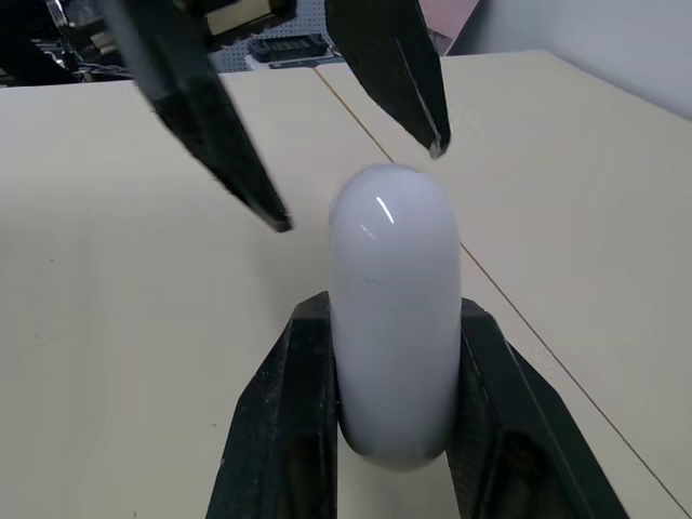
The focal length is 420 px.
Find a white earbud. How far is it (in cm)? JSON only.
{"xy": [395, 248], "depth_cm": 6.2}
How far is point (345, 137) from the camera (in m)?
0.409
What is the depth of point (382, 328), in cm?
6.3
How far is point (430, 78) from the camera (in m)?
0.100
